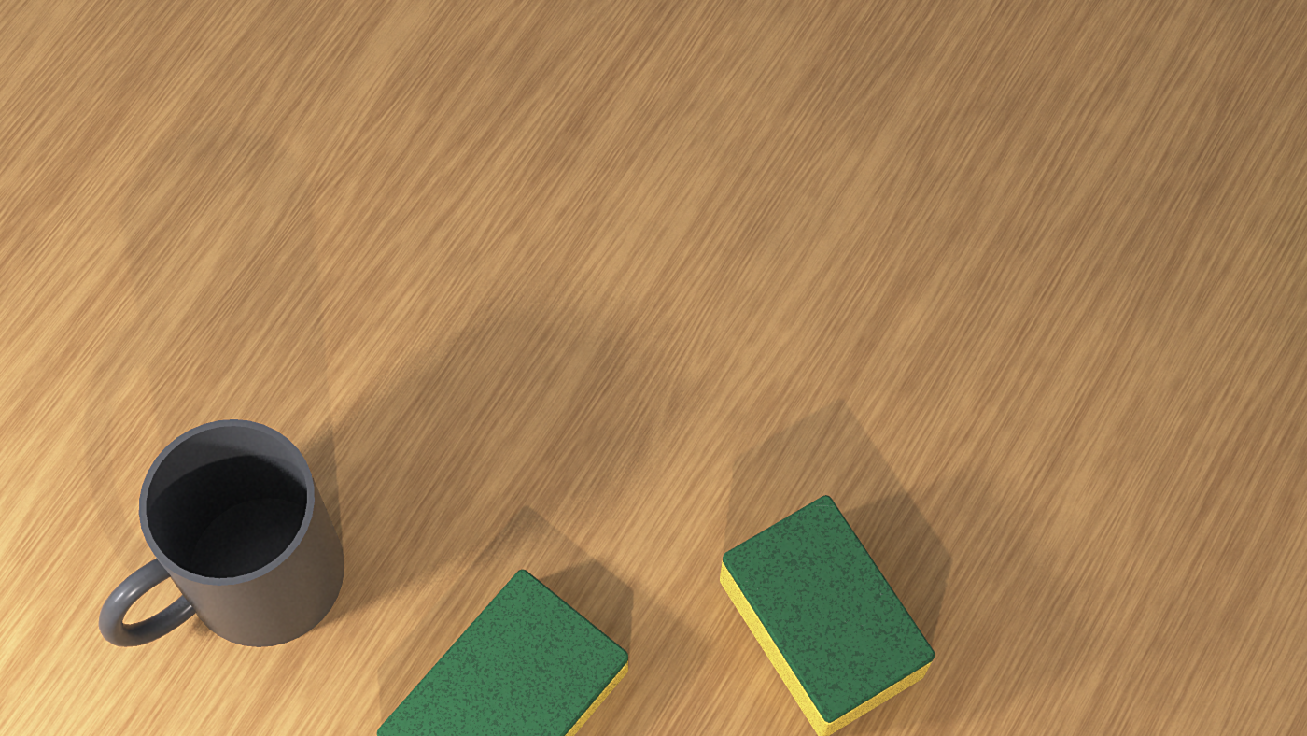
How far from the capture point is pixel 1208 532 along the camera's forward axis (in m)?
0.957

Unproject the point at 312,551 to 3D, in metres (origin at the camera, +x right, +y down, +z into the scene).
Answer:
(-0.143, 0.077, 0.872)

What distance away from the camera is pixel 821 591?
90.6cm

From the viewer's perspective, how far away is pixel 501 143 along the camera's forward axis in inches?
40.61

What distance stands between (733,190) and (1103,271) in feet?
0.604

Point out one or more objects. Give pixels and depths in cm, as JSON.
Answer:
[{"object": "sponge", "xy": [825, 615], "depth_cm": 90.2}]

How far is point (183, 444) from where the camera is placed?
2.850ft

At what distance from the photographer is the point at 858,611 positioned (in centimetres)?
90.3

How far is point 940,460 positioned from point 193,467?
0.341 meters

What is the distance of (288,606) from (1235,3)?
56.8 centimetres

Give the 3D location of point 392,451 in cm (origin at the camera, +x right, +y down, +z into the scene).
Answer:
(-12.2, 3.9, 96.9)

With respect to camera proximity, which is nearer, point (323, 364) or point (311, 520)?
point (311, 520)

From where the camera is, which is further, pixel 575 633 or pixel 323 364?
pixel 323 364

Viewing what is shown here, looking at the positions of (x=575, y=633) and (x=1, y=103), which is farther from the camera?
(x=1, y=103)

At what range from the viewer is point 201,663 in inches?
36.58

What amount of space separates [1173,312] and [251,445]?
441mm

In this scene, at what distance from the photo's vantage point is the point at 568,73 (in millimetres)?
1047

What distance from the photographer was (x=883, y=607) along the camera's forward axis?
0.904 metres
